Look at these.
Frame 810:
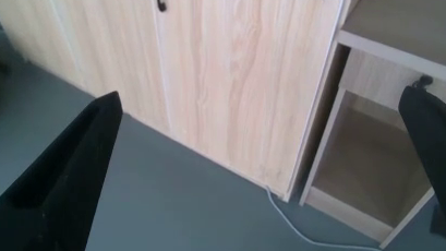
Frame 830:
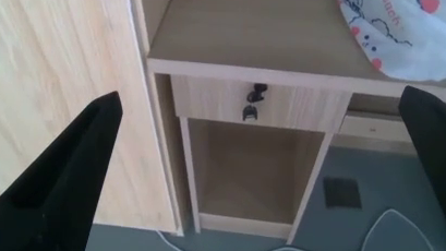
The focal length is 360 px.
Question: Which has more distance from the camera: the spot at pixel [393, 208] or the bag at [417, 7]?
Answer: The spot at pixel [393, 208]

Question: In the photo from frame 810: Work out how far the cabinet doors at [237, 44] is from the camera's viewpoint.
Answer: 29.8 in

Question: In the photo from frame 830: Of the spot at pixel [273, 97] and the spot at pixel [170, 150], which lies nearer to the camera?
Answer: The spot at pixel [273, 97]

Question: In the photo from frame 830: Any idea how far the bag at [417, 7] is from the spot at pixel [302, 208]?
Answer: 19.6 in

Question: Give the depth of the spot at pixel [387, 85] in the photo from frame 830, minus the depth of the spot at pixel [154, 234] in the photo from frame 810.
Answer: -21.4 in

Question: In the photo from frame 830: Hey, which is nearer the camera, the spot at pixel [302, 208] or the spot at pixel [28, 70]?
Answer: The spot at pixel [28, 70]

